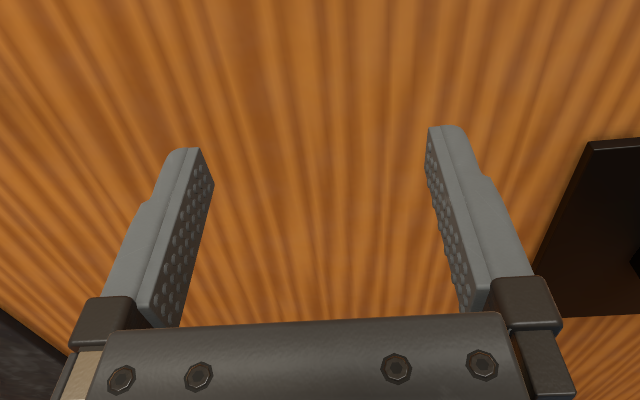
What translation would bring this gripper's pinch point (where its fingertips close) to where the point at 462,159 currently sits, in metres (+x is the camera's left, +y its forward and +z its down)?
(-0.039, -0.021, 0.003)

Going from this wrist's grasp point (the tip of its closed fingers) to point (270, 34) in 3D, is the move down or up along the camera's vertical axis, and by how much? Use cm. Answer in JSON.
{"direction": "up", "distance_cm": 12.2}

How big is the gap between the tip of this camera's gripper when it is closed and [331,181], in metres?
0.327

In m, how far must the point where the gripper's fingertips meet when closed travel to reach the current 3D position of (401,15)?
0.244

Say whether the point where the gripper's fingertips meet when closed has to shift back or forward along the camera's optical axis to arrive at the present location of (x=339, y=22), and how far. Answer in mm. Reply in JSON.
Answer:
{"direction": "forward", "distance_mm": 198}

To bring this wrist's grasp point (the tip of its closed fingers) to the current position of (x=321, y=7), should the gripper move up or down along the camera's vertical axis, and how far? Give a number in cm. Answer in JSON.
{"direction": "up", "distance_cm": 13.7}

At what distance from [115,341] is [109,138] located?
394mm

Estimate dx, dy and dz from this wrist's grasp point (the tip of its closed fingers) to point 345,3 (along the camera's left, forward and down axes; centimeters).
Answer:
(-2.2, 18.8, -13.9)

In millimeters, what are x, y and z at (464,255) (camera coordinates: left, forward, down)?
(-32, 91, 12)

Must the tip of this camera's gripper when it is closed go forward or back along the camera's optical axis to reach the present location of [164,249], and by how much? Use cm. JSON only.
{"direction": "back", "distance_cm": 3.1}

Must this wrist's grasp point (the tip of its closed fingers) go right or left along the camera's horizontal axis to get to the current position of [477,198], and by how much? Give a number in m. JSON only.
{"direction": "right", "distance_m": 0.039}

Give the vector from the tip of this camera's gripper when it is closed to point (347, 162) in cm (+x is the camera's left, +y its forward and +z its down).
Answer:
(-3.1, 30.6, -2.6)

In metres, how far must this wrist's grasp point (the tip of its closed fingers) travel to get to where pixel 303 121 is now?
0.276

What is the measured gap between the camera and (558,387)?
69mm

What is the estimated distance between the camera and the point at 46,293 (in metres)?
0.631

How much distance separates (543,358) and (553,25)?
1.122ft

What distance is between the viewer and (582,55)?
34.8 centimetres

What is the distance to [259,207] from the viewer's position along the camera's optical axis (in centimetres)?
48.8

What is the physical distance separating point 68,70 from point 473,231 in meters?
0.388

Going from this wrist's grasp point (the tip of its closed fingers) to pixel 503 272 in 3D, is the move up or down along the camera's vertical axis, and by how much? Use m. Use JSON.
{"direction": "down", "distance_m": 0.028}
